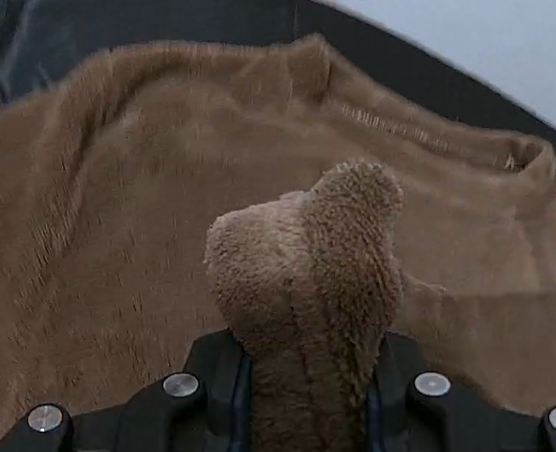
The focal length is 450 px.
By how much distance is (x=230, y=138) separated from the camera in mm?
208

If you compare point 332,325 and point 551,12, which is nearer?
point 332,325

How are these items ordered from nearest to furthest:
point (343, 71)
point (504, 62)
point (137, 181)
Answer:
point (137, 181) < point (343, 71) < point (504, 62)

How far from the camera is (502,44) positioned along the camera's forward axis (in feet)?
2.743

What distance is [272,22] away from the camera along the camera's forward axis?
0.980 ft

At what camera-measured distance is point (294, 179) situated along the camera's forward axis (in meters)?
0.214

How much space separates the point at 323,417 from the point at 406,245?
15.3cm

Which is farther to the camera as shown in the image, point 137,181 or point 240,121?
point 240,121

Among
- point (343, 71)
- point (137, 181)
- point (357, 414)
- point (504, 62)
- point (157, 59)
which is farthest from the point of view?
point (504, 62)

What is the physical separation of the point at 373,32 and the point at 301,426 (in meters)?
0.348

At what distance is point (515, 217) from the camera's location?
0.289m

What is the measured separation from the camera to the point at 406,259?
222mm

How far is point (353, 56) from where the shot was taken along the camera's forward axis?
0.323m

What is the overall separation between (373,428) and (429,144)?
0.247 meters

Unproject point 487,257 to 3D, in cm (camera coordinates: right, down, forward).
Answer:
(12.7, 2.1, 25.5)

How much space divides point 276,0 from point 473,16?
2.285ft

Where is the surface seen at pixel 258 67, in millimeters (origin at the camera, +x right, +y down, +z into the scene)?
(-11, -84, 231)

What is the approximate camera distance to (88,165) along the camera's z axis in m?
0.162

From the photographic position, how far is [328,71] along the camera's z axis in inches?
9.69

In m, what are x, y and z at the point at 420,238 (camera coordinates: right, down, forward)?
(0.076, 0.007, 0.234)

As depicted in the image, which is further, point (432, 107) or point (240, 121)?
point (432, 107)

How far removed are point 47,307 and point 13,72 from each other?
0.127 meters

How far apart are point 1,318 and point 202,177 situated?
0.102 metres
